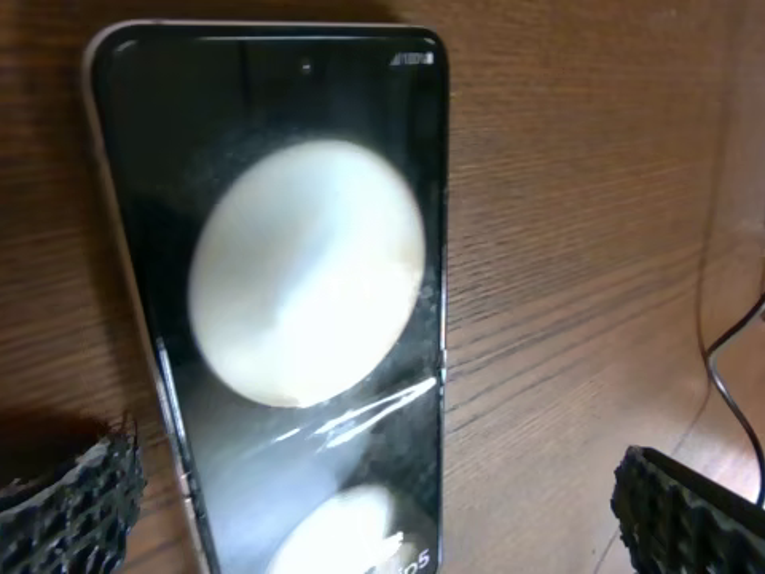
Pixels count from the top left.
(1) How far apart are the fingertips and the phone @ (270, 125), in cm?
Solution: Estimated at 6 centimeters.
